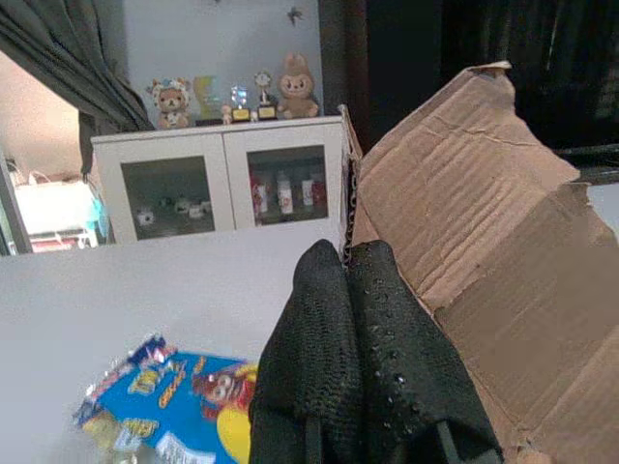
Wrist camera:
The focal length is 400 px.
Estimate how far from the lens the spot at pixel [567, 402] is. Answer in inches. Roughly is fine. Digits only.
6

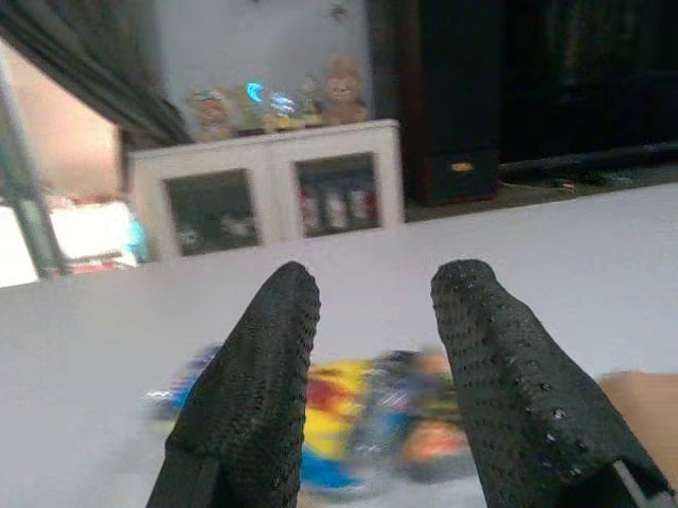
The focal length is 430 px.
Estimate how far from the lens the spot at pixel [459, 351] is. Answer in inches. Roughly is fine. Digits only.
3

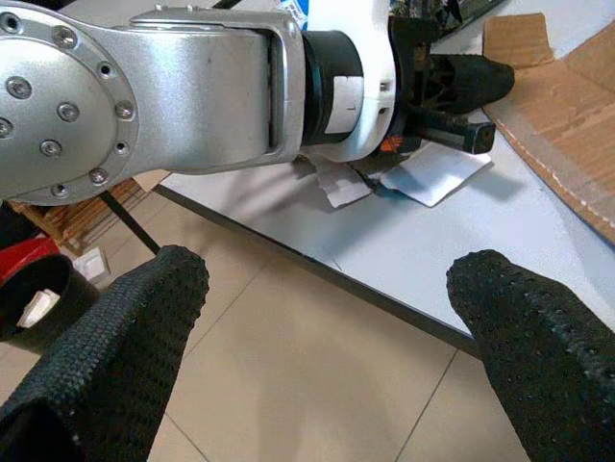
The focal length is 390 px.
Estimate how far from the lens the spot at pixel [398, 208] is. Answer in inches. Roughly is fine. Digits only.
7

